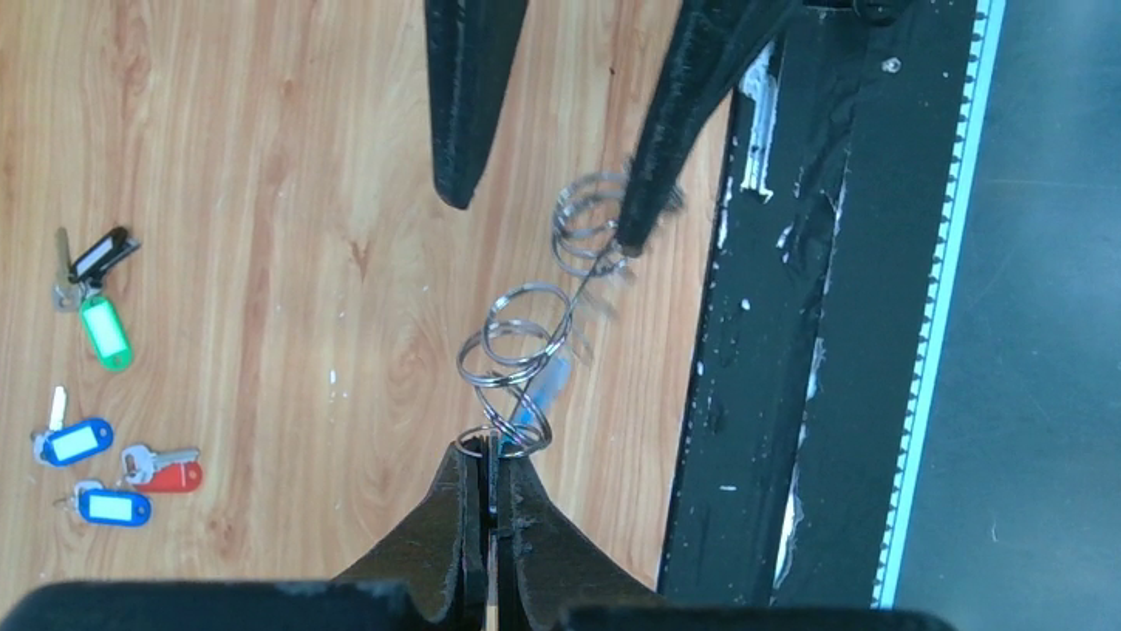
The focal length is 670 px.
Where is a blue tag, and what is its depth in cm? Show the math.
Location: (85, 439)
Endpoints: (42, 456), (111, 428)
Size in pixels = sqrt((111 - 42)^2 + (456 - 428)^2) = 74 px
Actual size ≈ 5.0 cm
Distance = focal length * actual size / size in pixels = 670 * 5.0 / 74 = 45.3 cm
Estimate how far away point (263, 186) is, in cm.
40.7
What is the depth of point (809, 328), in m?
0.375
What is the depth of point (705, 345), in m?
0.384
